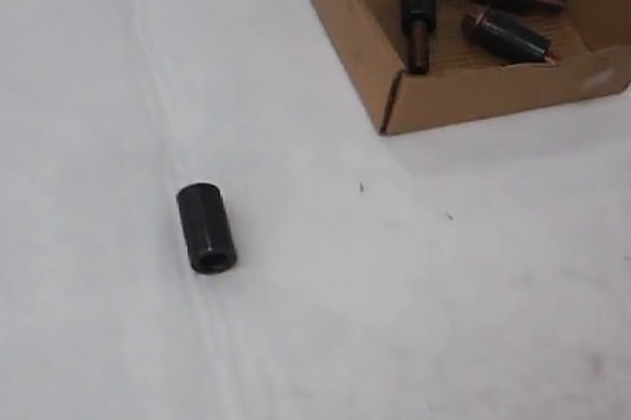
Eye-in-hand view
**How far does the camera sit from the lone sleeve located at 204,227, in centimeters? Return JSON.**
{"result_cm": 28.3}

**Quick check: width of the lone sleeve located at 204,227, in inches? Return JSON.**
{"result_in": 0.7}

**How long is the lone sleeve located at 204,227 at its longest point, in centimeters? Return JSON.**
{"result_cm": 3.6}

